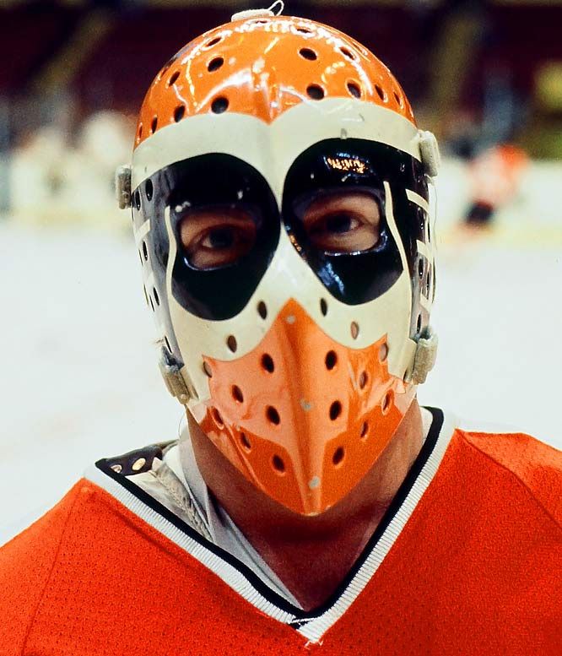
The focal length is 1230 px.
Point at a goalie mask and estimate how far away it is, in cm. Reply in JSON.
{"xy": [285, 249], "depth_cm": 67.5}
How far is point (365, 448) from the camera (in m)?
0.695
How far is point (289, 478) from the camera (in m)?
0.678
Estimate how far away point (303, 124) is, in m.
0.686
